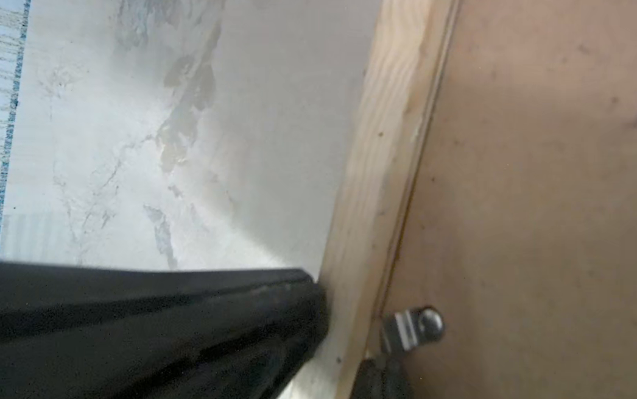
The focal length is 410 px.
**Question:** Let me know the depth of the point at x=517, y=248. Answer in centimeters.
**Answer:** 8.6 cm

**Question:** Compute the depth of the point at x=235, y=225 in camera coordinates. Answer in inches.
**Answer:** 6.7 in

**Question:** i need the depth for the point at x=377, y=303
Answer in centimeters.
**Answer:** 11.3 cm

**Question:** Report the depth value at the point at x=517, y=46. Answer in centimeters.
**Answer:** 8.3 cm

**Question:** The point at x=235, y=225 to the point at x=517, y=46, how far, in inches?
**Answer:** 4.8 in

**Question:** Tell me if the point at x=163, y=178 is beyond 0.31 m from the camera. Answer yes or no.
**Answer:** no

